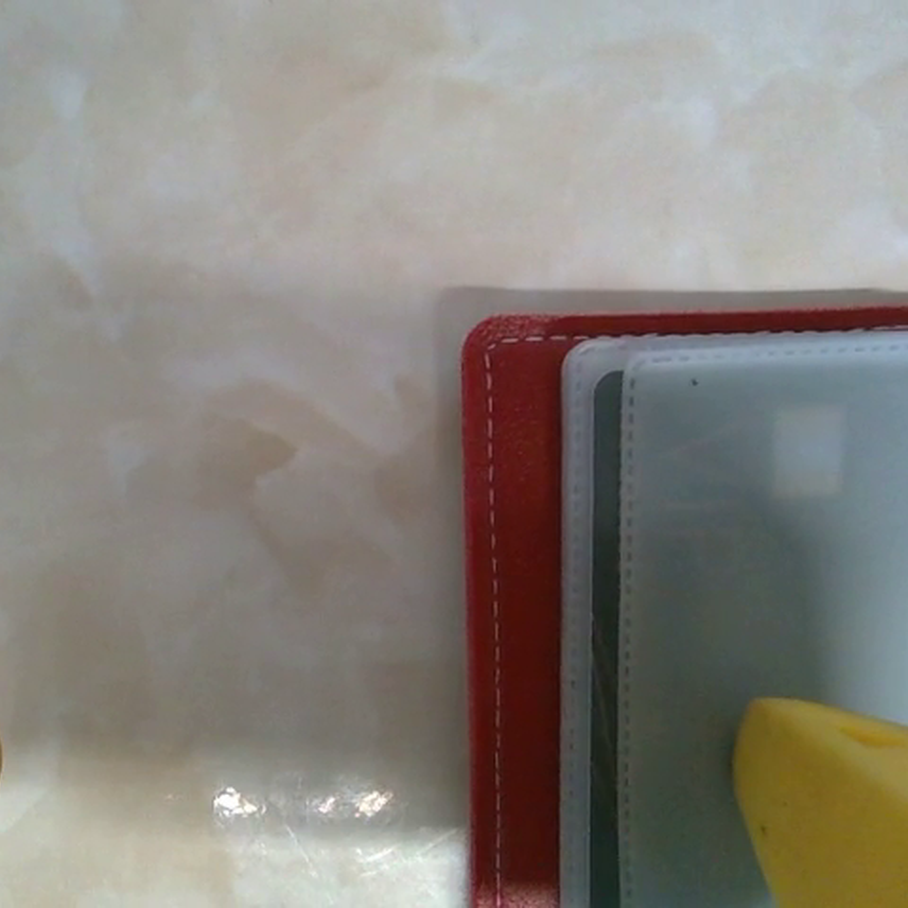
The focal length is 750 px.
Q1. Distance between end-effector fingertips and the red card holder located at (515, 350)?
A1. Something like 2.1 inches.

